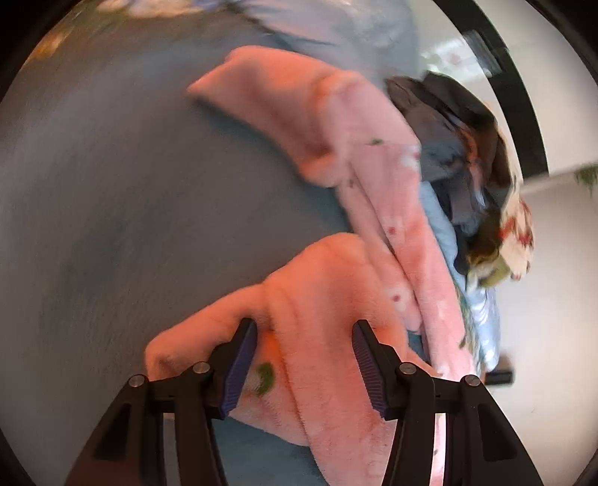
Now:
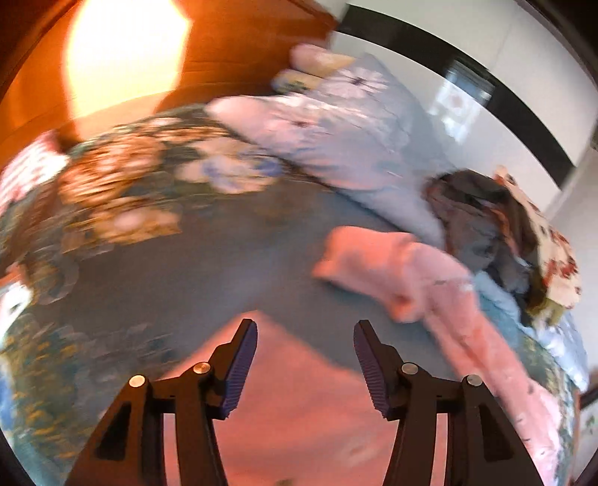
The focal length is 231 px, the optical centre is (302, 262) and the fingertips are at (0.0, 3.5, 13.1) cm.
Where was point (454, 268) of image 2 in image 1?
[401, 130]
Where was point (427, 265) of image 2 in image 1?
[363, 110]
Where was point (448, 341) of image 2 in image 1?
[369, 231]
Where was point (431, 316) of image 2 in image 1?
[351, 188]
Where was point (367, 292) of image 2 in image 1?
[261, 128]
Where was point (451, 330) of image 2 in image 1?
[376, 215]
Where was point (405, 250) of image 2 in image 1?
[336, 76]
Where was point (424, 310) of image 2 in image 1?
[343, 176]
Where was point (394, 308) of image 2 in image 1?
[301, 161]
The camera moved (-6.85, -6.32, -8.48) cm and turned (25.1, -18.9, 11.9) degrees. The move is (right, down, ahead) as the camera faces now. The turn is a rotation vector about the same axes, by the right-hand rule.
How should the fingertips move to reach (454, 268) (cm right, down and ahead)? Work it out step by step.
In image 1: (401, 130)
Lens distortion: too large to triangulate
Estimated depth ≈ 24.6 cm
Right of the camera ≈ 19.3 cm
Down from the camera ≈ 0.7 cm
Offset = (right, down, depth) - fingertips = (19.3, 0.7, 24.6) - (0.0, 3.5, 13.1) = (19.3, -2.8, 11.5) cm
Would the fingertips close on that exact spot? no
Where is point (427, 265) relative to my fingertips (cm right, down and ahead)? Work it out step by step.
In image 1: (363, 110)
Lens distortion: too large to triangulate
Estimated depth ≈ 24.1 cm
Right of the camera ≈ 14.6 cm
Down from the camera ≈ 0.4 cm
Offset = (right, down, depth) - fingertips = (14.6, 0.4, 24.1) - (0.0, 3.5, 13.1) = (14.6, -3.1, 11.0) cm
Would the fingertips close on that exact spot? no
